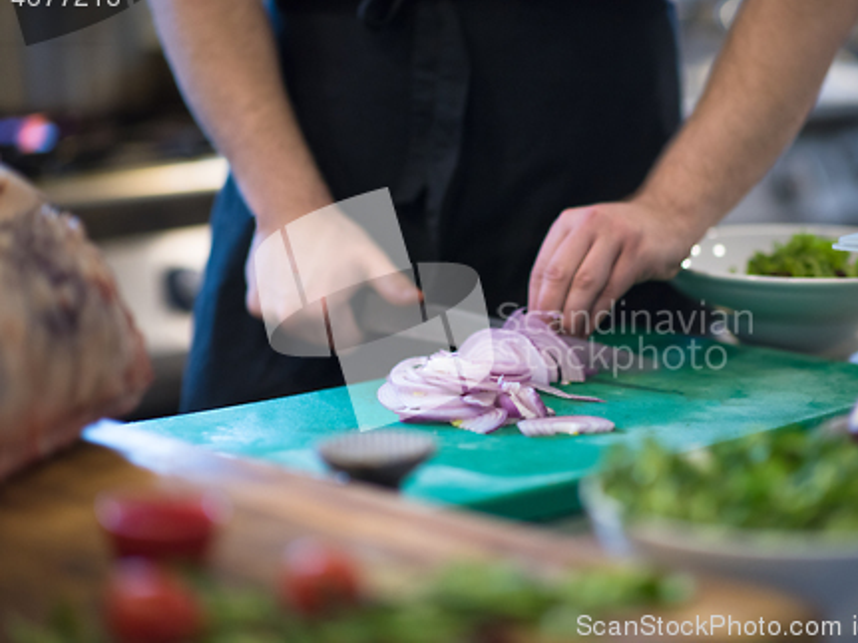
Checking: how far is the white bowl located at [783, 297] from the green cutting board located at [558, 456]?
30.4 centimetres
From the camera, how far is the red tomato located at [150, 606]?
66.8 centimetres
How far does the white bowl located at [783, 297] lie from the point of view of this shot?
117.5 centimetres
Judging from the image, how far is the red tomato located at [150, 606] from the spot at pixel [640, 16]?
74.0 centimetres
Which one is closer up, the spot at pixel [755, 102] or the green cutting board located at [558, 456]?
The green cutting board located at [558, 456]
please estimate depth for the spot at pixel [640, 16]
126.9 centimetres
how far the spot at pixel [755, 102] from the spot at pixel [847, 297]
17.1 centimetres
